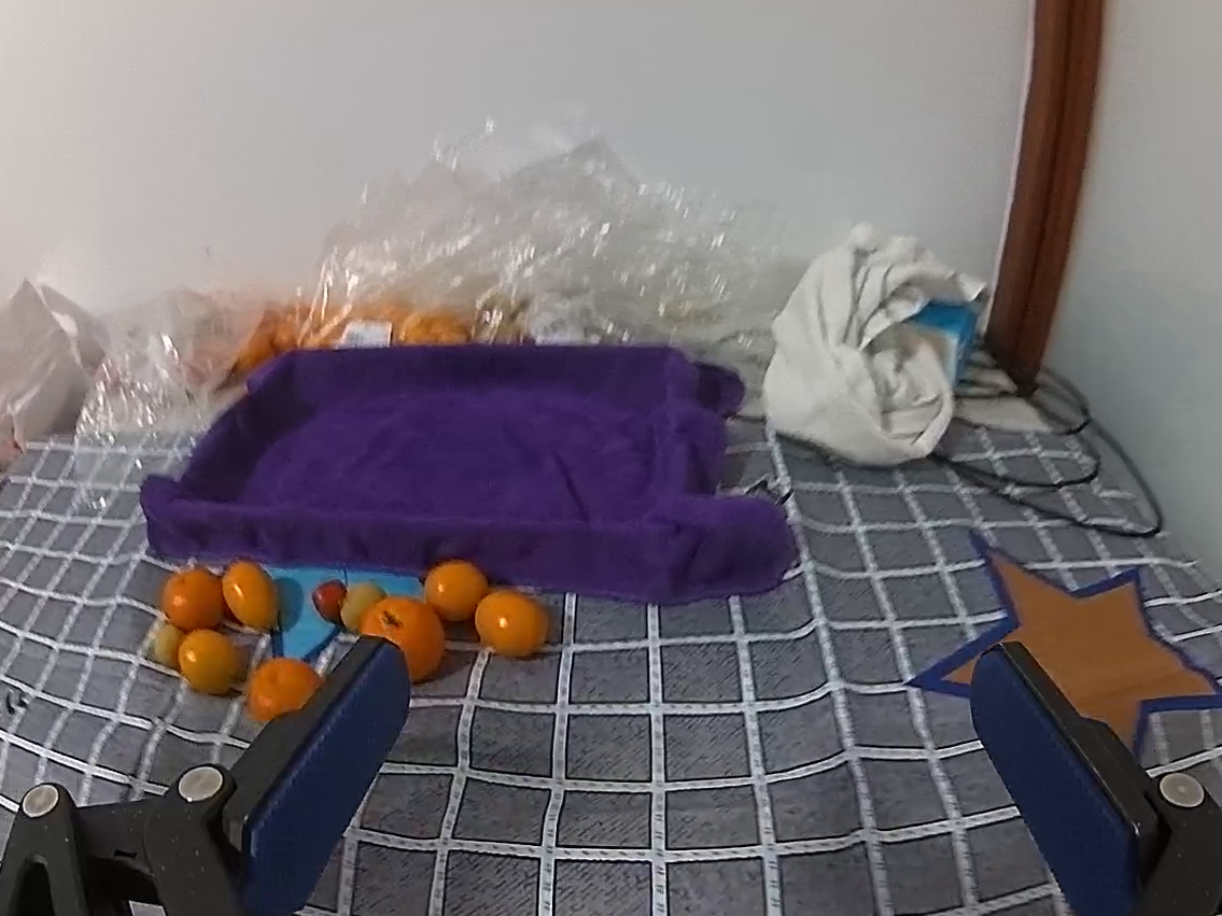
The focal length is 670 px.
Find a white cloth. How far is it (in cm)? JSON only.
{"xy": [859, 384], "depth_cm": 41.8}
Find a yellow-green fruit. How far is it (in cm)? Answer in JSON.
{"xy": [363, 593], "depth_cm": 30.6}
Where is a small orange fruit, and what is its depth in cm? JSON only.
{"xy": [513, 622], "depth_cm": 30.2}
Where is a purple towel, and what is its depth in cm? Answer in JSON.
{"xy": [548, 466], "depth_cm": 42.3}
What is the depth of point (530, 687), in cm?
29.3
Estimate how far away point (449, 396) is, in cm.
49.0
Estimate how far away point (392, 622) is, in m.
0.280
